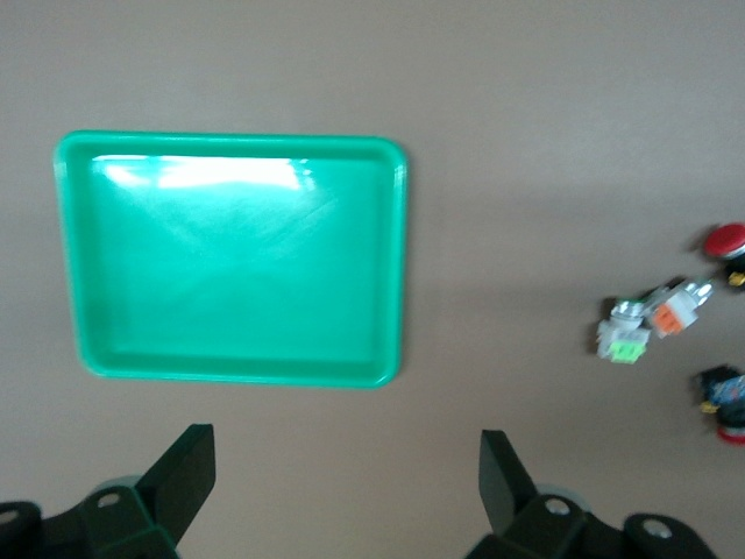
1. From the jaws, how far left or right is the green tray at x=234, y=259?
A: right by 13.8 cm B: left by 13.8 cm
B: left by 13.8 cm
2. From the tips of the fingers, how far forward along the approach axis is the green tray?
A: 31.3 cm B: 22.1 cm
A: 31.3 cm
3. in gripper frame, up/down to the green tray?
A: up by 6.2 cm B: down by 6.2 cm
A: up by 6.2 cm
